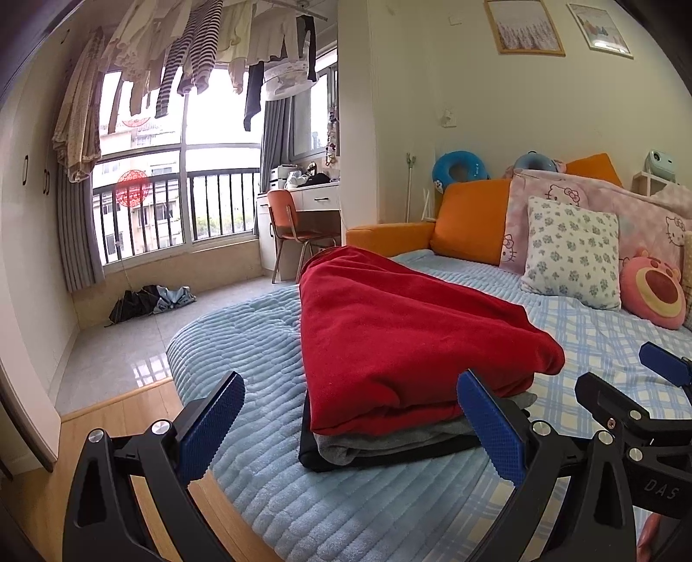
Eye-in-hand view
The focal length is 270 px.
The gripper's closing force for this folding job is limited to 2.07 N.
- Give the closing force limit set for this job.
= The closing force is limited to 2.07 N.
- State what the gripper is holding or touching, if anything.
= The gripper does not appear to be holding anything.
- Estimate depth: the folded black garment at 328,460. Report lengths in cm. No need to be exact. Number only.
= 20
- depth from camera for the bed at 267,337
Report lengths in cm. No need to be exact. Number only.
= 48
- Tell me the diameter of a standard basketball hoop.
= A standard basketball hoop is about 46 cm (18 inches) in diameter.
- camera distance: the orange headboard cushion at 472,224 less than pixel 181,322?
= Yes.
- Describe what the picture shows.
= A bedroom with a stack of folded clothes on a light blue bed, next to a bright balcony area with laundry hanging overhead.
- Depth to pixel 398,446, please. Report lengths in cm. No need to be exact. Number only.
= 22
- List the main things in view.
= Bed, folded clothes, pillows, chair, desk, window, hanging laundry, framed pictures.
